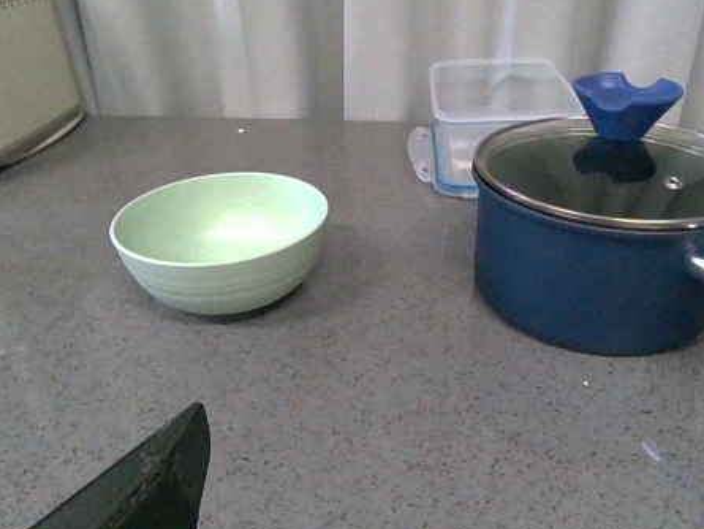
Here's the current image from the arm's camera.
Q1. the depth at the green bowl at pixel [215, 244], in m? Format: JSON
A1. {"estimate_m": 0.446}

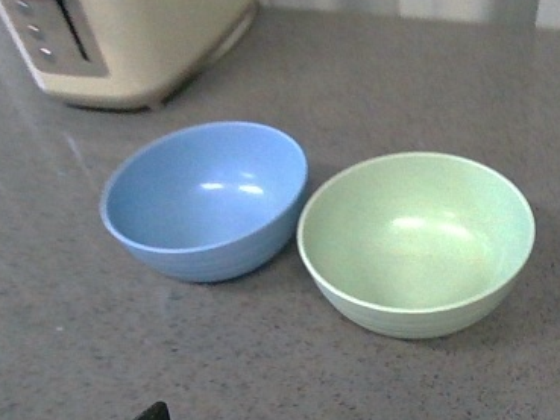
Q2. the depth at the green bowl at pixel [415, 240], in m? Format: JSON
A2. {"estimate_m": 0.399}

